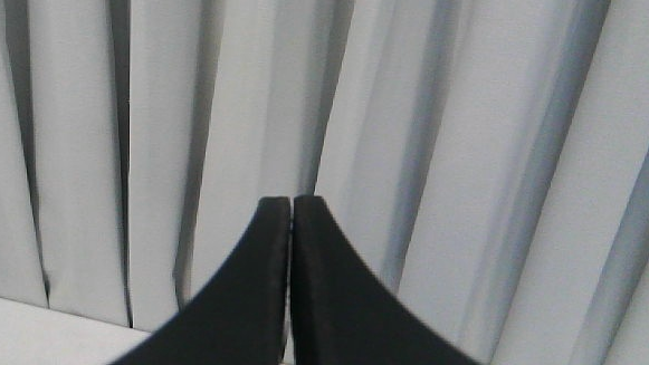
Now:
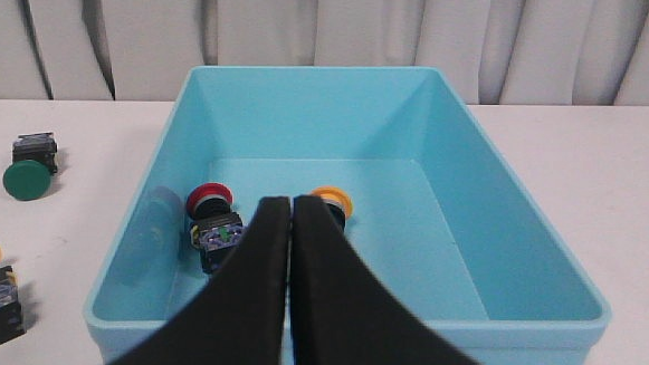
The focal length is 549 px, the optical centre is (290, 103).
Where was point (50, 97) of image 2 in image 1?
[131, 325]
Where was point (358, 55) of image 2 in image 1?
hidden
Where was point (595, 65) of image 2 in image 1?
out of view
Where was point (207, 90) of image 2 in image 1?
out of view
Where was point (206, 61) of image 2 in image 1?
hidden
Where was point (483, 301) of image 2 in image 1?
out of view
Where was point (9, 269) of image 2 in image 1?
out of view
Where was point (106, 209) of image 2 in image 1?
out of view
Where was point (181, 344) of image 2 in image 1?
on the gripper
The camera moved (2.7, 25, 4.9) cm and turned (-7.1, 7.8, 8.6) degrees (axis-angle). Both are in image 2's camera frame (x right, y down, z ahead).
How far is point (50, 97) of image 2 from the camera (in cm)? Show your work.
In image 1: (131, 325)
Lens distortion: small
With the camera's turn undone = (131, 325) rotated by (7.1, -7.8, -8.6) degrees = (86, 284)
Disparity in y = 284 − 97 = 187 px
Pixels from centre = 284 − 103 = 181 px
Depth = (focal length × move down − pixels from centre × move ahead) ÷ disparity = (549 × 25 − 181 × 4.9) ÷ 187 = (13725 − 886.9) ÷ 187 = 12838.1 ÷ 187 = 68.7 cm
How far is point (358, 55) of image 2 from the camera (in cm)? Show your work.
In image 1: hidden, so can't triangulate
Estimated depth ≈ 65.8 cm
